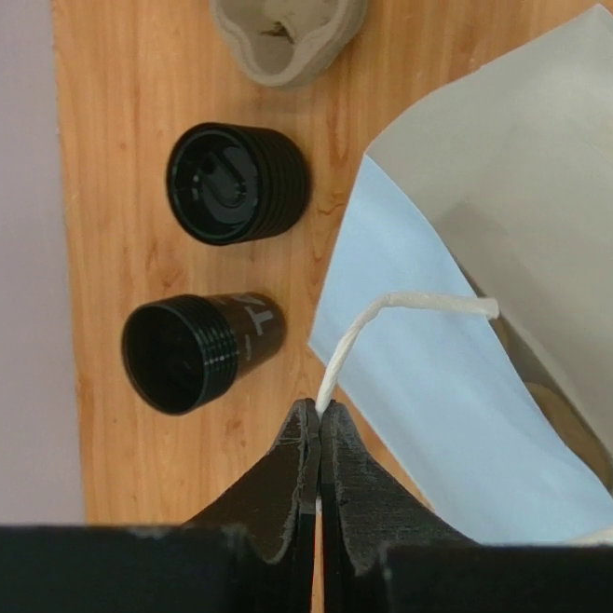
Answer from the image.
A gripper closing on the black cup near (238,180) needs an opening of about 4 inches.
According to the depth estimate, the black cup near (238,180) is 18 inches from the camera.
